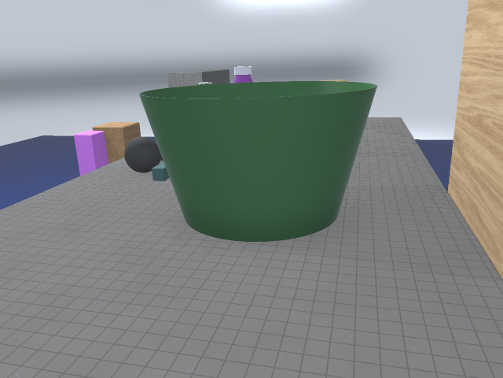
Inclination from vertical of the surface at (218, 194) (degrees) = 14 degrees
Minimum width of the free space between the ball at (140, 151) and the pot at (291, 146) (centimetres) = 14cm
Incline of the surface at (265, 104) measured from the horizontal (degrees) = 76 degrees
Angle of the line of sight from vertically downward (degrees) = 73 degrees
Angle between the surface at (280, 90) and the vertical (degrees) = 14 degrees
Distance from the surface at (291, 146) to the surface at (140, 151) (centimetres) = 35cm
